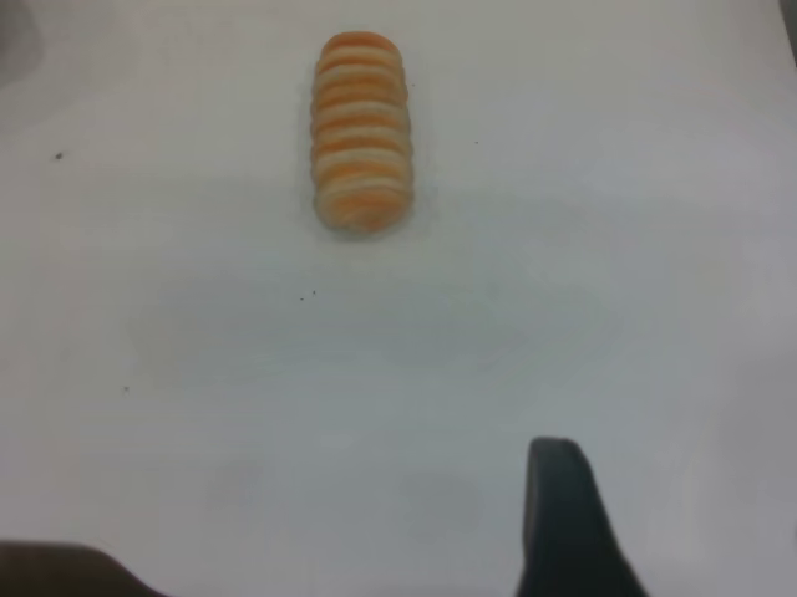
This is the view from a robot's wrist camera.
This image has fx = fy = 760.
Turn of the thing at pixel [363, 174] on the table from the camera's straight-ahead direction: 7 deg
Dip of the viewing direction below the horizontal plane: 63 deg
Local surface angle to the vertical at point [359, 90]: 86 deg
